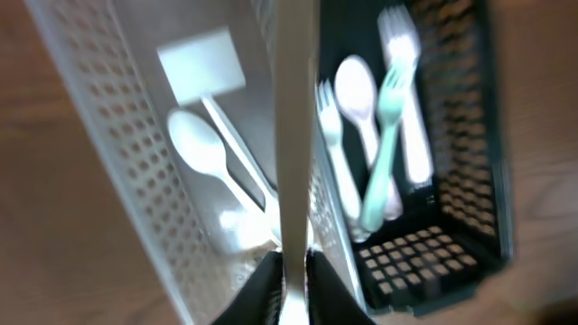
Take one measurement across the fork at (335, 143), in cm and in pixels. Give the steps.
Actual size ≈ 15.3 cm
Edge pixels: (320, 83), (360, 241)
Apparent size = √((360 − 320)² + (241 − 83)²) = 163 px
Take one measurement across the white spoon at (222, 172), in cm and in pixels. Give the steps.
Actual size ≈ 12.0 cm
Edge pixels: (170, 113), (260, 215)
Apparent size = √((260 − 170)² + (215 − 113)²) = 136 px
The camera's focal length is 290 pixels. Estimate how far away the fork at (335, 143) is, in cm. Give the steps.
Distance from the camera = focal length × actual size / apparent size = 290 × 15.3 / 163 = 27.2 cm
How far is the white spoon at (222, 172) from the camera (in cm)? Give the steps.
Distance from the camera = focal length × actual size / apparent size = 290 × 12.0 / 136 = 25.6 cm
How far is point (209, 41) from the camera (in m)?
0.24
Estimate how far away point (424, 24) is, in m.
0.24
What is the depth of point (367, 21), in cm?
24.7
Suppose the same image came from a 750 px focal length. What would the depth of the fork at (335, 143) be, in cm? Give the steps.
Distance from the camera = focal length × actual size / apparent size = 750 × 15.3 / 163 = 70.4 cm
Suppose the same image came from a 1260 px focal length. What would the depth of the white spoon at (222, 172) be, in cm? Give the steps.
Distance from the camera = focal length × actual size / apparent size = 1260 × 12.0 / 136 = 111.2 cm
